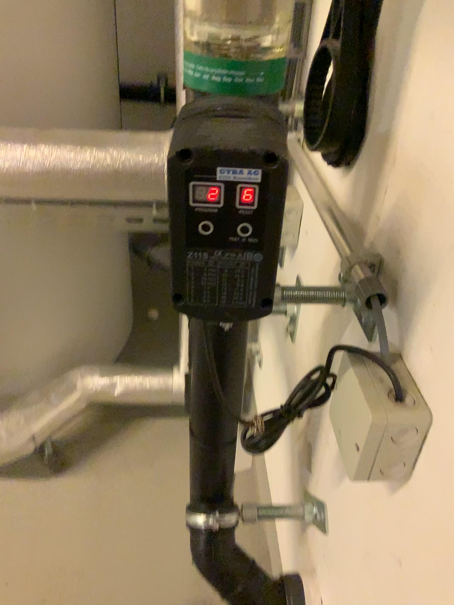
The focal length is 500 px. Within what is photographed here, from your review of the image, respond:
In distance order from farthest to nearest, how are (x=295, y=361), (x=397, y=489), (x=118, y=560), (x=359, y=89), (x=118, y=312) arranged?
(x=118, y=312), (x=118, y=560), (x=295, y=361), (x=359, y=89), (x=397, y=489)

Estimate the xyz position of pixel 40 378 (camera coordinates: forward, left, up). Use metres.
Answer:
(1.33, 0.49, -0.22)

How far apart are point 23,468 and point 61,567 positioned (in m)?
0.29

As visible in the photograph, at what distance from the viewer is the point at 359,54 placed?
1.69 ft

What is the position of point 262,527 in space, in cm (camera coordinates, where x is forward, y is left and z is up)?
(107, -8, -49)

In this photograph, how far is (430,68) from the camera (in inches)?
15.2

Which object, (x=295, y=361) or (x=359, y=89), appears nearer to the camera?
(x=359, y=89)

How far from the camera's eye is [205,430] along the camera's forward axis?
0.63 m

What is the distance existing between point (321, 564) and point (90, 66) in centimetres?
109

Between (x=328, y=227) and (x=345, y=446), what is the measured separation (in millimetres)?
297

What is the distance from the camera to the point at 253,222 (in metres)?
0.31

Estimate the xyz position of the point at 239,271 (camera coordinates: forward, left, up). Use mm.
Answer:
(334, -8, 16)

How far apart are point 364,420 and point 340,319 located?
8.6 inches

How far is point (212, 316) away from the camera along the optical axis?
386 millimetres

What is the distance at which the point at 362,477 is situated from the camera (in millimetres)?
406

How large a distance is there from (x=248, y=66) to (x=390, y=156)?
163 mm

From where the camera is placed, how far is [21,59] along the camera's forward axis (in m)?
0.98

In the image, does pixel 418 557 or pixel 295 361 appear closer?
pixel 418 557

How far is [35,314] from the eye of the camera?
48.9 inches

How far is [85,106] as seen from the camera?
1172 mm

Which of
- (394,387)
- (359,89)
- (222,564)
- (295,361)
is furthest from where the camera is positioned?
(295,361)

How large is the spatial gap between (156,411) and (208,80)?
119 cm

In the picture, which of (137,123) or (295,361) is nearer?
(295,361)
